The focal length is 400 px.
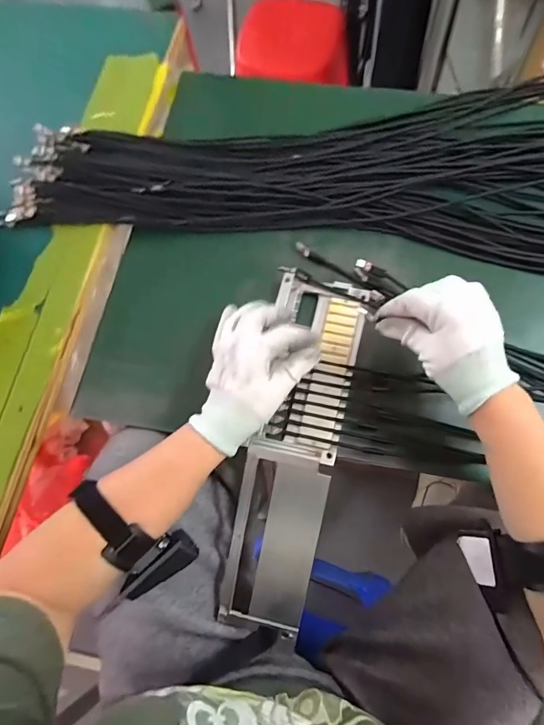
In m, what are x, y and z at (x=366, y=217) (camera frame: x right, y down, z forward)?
(0.117, -0.171, 0.487)

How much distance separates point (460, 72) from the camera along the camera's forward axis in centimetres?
141.1

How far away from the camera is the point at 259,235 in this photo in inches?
20.29

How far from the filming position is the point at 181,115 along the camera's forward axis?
0.601 m

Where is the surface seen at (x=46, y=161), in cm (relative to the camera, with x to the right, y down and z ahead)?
(-27.0, -24.1, 54.2)

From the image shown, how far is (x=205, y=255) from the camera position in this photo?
1.694ft

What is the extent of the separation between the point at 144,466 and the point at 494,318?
33.6cm

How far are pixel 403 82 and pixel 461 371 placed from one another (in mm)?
855

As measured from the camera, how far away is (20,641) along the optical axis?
28.1 cm

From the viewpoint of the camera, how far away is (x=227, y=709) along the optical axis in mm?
277

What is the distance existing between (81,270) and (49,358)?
11.3 cm

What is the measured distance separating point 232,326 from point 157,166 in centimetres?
27.0

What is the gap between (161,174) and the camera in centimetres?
53.9

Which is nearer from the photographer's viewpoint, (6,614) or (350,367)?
(6,614)

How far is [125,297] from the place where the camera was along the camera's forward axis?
497mm

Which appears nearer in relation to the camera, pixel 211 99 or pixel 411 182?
pixel 411 182

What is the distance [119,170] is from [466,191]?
424 mm

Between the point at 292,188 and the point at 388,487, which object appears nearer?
the point at 292,188

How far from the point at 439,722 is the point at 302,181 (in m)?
0.601

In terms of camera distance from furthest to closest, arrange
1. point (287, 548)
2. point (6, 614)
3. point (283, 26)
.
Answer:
point (283, 26) > point (287, 548) > point (6, 614)

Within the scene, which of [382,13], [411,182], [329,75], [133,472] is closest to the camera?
[133,472]

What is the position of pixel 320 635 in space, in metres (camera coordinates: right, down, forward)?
(0.064, 0.352, 0.480)

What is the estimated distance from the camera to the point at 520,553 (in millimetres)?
289
